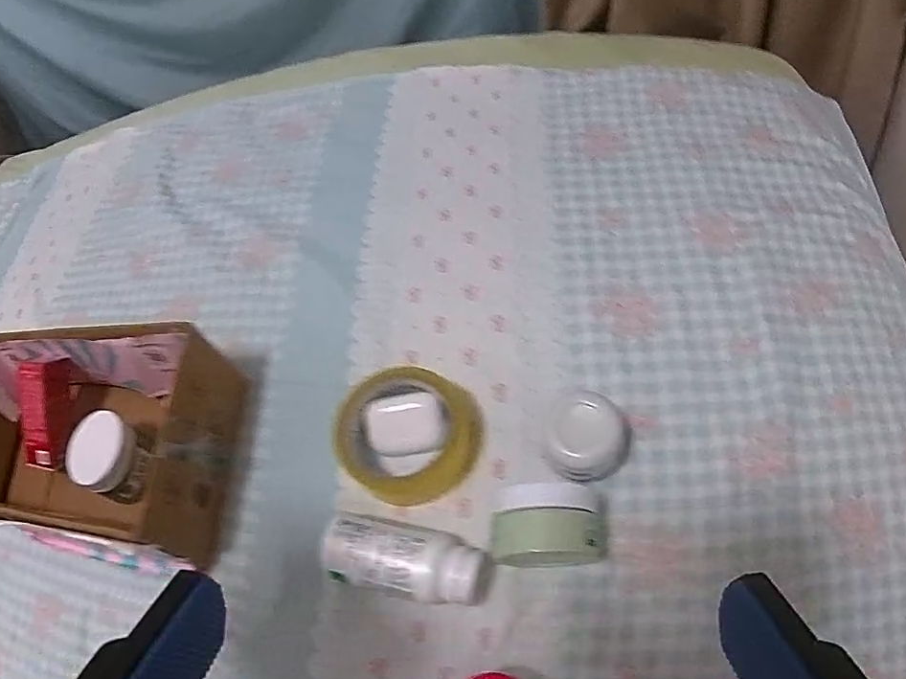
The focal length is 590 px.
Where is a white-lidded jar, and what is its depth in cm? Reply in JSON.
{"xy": [97, 450], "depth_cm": 40.8}
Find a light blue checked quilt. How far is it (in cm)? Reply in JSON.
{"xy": [704, 291], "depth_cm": 42.9}
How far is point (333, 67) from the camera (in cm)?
65.1
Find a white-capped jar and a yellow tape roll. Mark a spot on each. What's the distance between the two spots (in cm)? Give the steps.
White-capped jar: at (588, 431), depth: about 36.3 cm
Yellow tape roll: at (460, 442), depth: about 38.9 cm
Difference in the image plane: about 8.1 cm
Depth difference = 38.9 - 36.3 = 2.6 cm
Total distance = sqrt(difference in the image plane^2 + depth difference^2) = sqrt(8.1^2 + 2.6^2) = 8.5 cm
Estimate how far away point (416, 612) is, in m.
0.37
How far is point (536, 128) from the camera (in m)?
0.53
